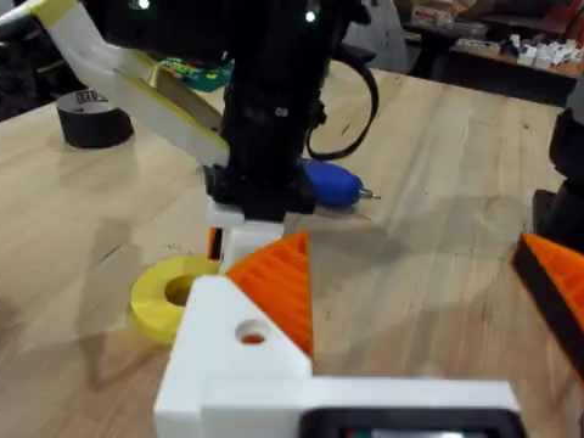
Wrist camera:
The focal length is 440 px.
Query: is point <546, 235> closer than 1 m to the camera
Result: yep
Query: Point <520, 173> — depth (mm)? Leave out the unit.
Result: 608
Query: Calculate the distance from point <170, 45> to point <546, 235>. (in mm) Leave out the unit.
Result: 405
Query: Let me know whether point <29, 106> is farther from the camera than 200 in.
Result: nope
